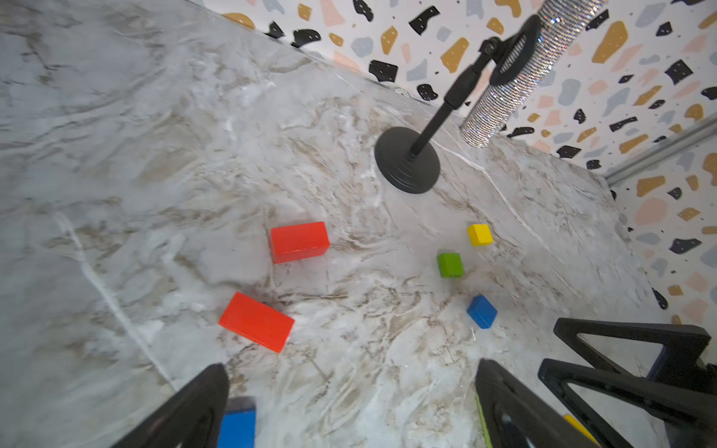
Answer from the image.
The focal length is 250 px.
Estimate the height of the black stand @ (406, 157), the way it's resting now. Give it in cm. It stands 21.0 centimeters high.
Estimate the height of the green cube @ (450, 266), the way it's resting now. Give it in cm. It's 1.6 centimeters tall.
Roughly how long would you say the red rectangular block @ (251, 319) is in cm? About 6.0 centimeters.
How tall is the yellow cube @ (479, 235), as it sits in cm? It stands 1.5 centimeters high.
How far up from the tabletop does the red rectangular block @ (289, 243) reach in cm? It's 2.9 centimeters tall.
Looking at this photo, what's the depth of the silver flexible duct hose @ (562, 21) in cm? Approximately 20.5 centimeters.
